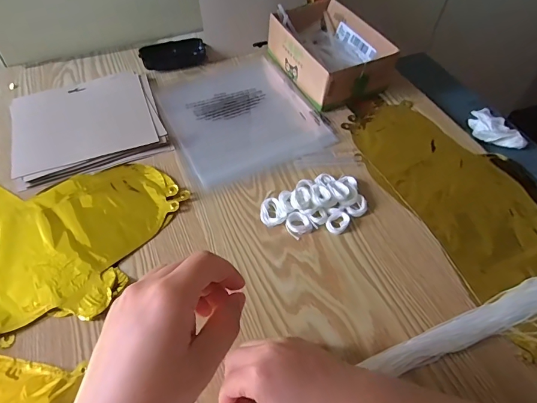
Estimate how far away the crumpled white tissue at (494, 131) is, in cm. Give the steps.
Opposite edges: (470, 113), (525, 147)
True size ≈ 9.4 cm
Apparent size = √((525 − 470)² + (147 − 113)²) = 65 px
Focal length ≈ 390 px
Distance from the camera = focal length × true size / apparent size = 390 × 9.4 / 65 = 56.4 cm
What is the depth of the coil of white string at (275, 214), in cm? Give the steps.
Opposite edges: (271, 197), (271, 227)
True size ≈ 3.6 cm
Apparent size = 227 − 197 = 30 px
Distance from the camera = focal length × true size / apparent size = 390 × 3.6 / 30 = 46.8 cm
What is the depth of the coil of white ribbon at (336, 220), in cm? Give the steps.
Opposite edges: (343, 209), (333, 234)
True size ≈ 3.1 cm
Apparent size = √((343 − 333)² + (234 − 209)²) = 27 px
Distance from the camera = focal length × true size / apparent size = 390 × 3.1 / 27 = 44.8 cm
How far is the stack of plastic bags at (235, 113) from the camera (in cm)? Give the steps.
Opposite edges: (176, 146), (304, 98)
True size ≈ 20.7 cm
Apparent size = √((304 − 176)² + (146 − 98)²) = 137 px
Distance from the camera = focal length × true size / apparent size = 390 × 20.7 / 137 = 58.9 cm
